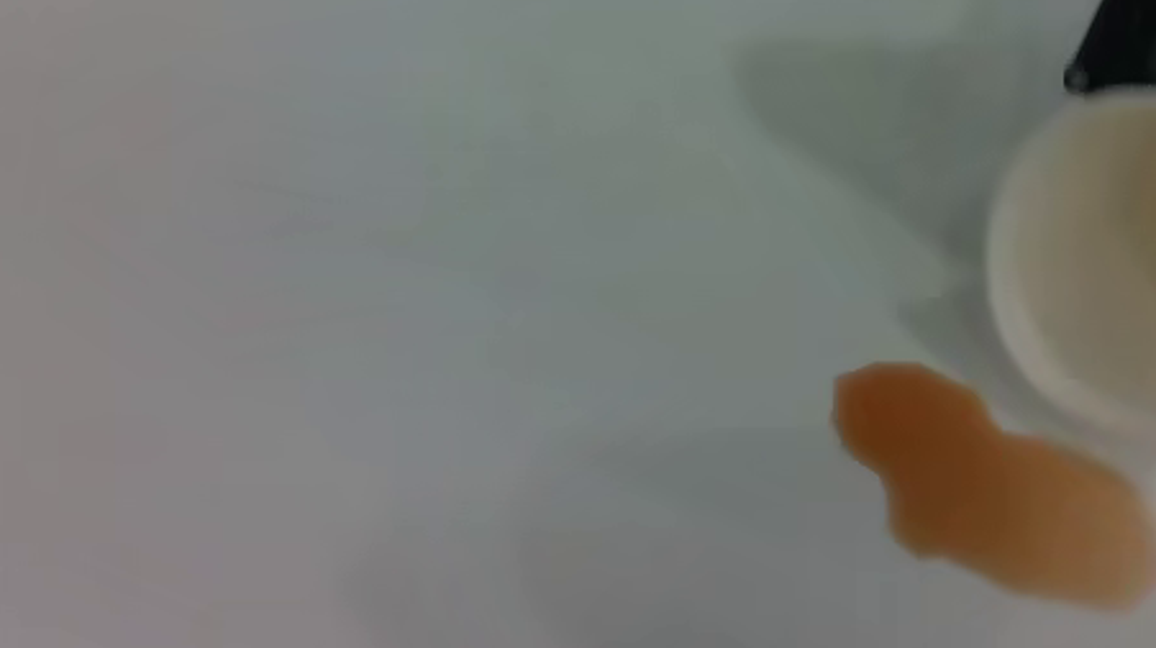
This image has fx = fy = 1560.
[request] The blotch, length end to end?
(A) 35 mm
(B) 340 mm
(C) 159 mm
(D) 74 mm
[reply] (D) 74 mm
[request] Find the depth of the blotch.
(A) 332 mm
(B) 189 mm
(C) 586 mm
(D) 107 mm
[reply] (A) 332 mm
